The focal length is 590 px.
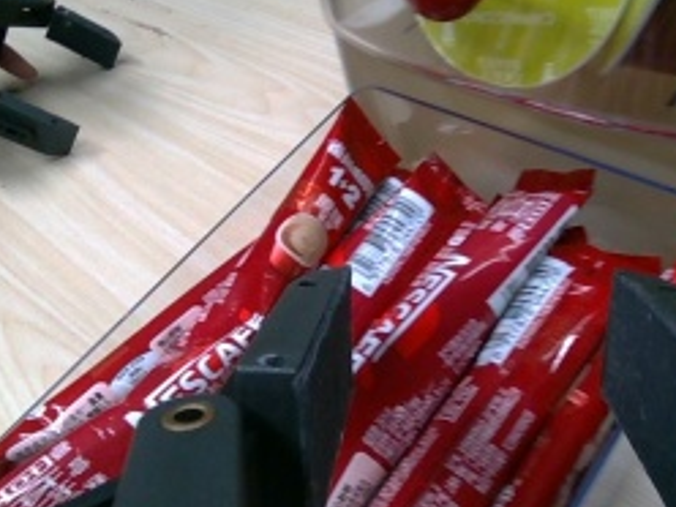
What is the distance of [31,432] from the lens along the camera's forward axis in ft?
0.481

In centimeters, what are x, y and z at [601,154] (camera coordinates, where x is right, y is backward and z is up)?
(6.5, -13.9, 2.5)

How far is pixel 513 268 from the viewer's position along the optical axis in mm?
135

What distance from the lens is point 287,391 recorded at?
69 mm

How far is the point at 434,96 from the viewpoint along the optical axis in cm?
17.0

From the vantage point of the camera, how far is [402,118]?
7.39 inches

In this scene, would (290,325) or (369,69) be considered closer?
(290,325)

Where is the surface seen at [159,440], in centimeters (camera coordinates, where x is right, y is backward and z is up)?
(-1.8, -6.4, -1.9)

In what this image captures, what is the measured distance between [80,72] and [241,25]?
0.363 feet

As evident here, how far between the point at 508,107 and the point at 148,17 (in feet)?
1.263

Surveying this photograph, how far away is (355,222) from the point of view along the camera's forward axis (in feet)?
0.610

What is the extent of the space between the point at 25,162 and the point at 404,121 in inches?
10.24

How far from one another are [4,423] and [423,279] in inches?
7.26

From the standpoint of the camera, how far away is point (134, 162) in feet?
1.108

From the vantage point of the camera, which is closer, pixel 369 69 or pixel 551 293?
pixel 551 293

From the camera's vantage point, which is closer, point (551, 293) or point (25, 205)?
point (551, 293)

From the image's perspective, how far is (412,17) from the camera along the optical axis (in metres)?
0.142
